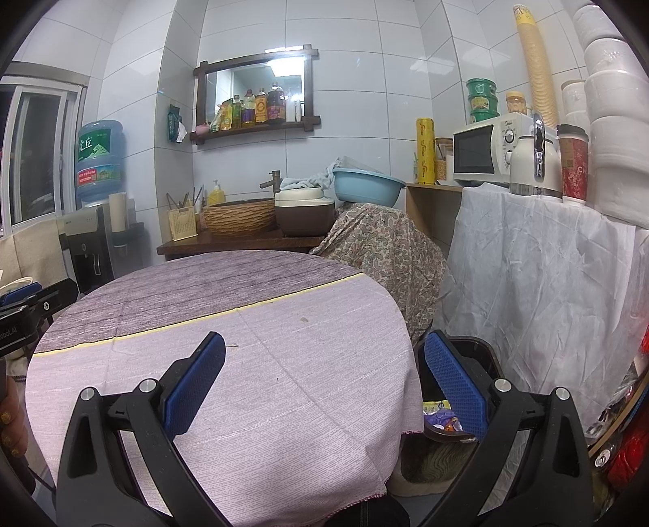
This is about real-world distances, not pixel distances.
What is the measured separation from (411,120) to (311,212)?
91.2cm

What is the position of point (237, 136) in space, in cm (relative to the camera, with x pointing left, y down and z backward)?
(50.7, -72.5, -124.8)

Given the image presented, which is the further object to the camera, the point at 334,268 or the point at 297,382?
the point at 334,268

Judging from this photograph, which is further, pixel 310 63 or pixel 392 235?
pixel 310 63

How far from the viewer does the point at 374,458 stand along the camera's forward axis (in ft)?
0.58

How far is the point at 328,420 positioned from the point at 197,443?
0.13m

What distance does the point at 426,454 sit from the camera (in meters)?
0.37

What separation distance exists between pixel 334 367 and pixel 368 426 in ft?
0.32

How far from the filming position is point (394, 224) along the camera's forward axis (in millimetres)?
973

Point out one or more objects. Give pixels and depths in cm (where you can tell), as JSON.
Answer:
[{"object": "white sheet", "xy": [539, 275], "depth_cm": 39.8}, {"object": "dark bin", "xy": [478, 356]}]

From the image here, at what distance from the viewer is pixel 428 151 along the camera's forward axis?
1.11 m

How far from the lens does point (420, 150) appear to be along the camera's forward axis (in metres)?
1.14

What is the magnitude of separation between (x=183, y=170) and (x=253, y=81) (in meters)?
0.66

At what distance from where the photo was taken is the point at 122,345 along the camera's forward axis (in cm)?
29.0

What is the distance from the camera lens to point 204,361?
0.278 ft

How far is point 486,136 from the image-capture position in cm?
67.6

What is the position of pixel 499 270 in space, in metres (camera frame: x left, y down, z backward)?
(-0.463, 0.022, -0.554)

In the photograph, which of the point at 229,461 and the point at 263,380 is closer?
the point at 229,461
